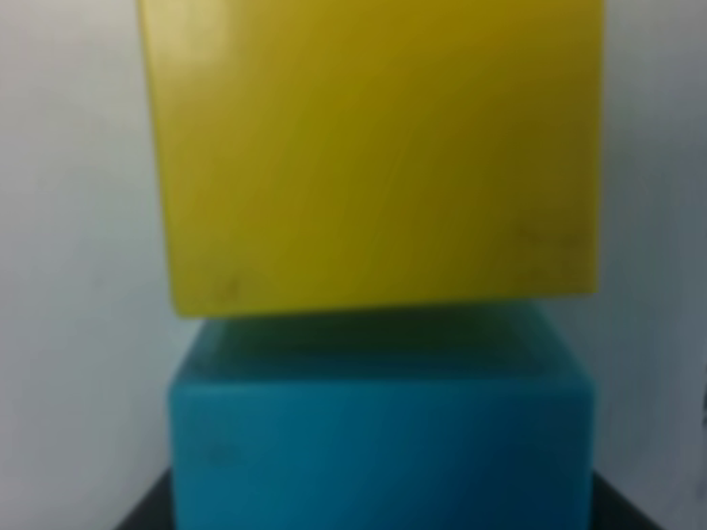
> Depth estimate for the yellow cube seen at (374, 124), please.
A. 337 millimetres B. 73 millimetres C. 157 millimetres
B.
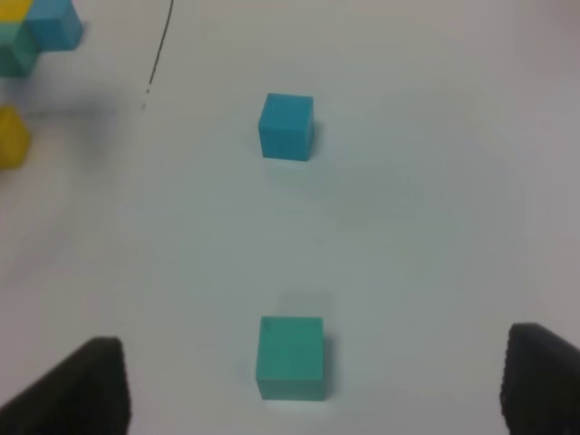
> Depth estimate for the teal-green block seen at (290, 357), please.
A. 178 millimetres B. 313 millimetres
B.
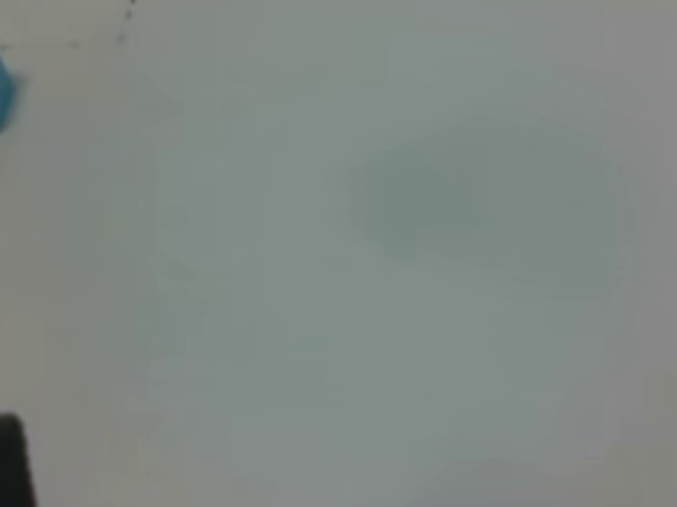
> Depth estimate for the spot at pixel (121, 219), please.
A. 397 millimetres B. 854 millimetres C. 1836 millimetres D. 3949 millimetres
A.
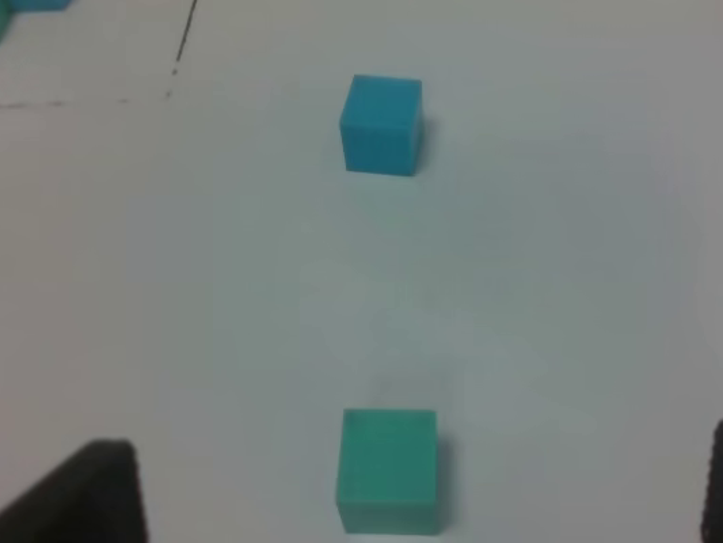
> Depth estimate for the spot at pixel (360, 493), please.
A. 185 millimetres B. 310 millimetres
B.
